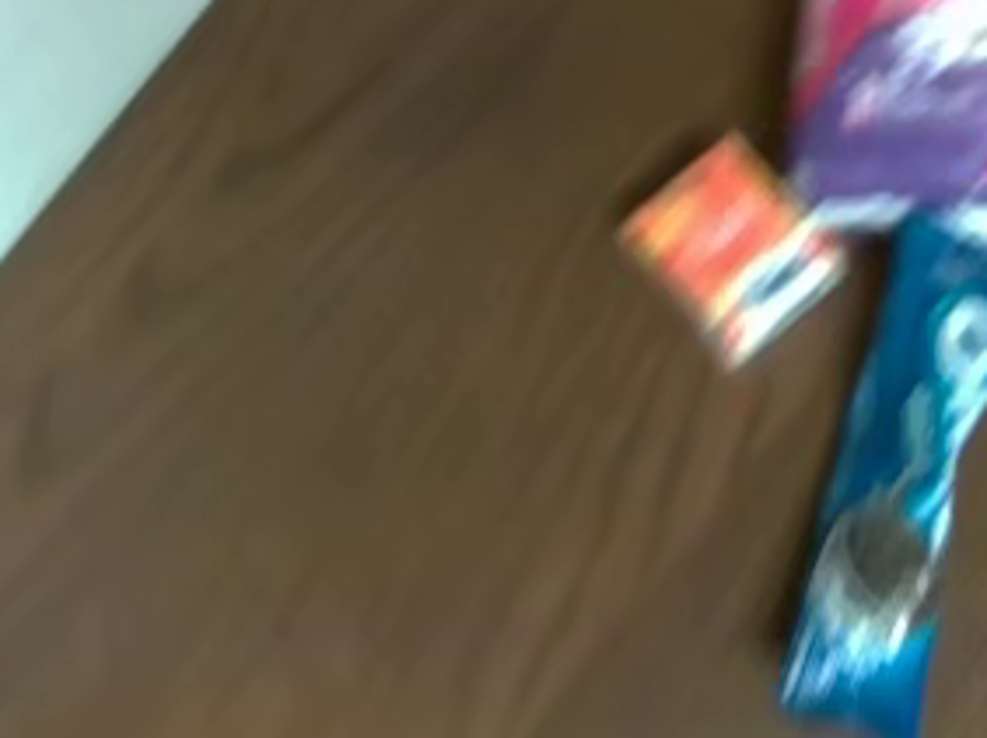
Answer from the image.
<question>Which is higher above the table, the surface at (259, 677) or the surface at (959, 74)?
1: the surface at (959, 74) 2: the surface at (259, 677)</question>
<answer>1</answer>
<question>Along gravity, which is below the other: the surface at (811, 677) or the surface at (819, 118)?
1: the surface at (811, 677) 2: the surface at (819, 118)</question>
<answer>1</answer>
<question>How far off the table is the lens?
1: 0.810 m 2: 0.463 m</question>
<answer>2</answer>
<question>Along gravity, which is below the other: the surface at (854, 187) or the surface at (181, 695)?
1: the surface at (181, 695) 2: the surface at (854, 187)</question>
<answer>1</answer>
